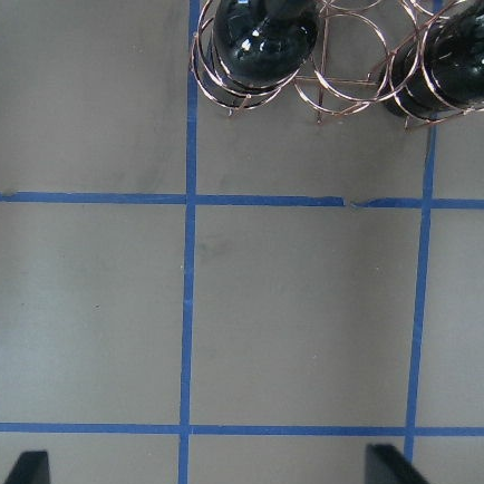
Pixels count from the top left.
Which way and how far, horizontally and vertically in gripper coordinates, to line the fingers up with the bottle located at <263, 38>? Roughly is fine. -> Right 50 mm and up 188 mm
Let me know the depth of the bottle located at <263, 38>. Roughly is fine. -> 327 mm
